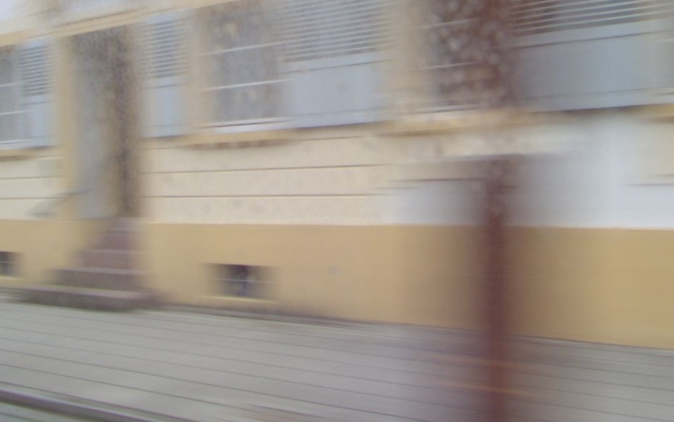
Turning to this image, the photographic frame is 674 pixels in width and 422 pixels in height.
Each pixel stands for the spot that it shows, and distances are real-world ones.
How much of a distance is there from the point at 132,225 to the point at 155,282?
1.36m

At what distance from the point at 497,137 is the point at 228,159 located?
5.11 m

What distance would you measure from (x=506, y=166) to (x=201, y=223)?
215 inches

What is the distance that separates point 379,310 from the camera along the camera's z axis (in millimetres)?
6838

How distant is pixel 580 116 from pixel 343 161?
221cm

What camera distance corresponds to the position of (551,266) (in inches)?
118

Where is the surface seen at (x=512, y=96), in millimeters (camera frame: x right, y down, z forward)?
(715, -451, 2963)

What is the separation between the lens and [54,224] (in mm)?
9106

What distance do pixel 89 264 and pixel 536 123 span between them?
719cm

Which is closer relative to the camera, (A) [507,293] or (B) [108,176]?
(A) [507,293]

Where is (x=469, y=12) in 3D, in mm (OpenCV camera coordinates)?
(553, -799, 3011)

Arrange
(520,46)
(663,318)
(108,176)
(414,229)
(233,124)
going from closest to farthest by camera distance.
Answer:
1. (520,46)
2. (663,318)
3. (414,229)
4. (233,124)
5. (108,176)

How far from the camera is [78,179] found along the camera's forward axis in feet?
30.0

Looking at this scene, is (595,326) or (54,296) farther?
(54,296)

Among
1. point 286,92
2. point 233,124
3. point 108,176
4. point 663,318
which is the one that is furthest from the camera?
point 108,176

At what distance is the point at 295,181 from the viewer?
7.32 m

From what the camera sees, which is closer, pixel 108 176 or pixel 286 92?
pixel 286 92

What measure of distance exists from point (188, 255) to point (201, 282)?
1.15ft

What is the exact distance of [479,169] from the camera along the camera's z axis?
3.01 meters

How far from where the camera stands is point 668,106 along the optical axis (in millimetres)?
5694

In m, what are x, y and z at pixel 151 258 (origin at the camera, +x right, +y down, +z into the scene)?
(-2.18, 0.53, 8.29)

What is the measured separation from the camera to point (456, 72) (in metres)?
3.06

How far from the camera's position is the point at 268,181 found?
7.47m
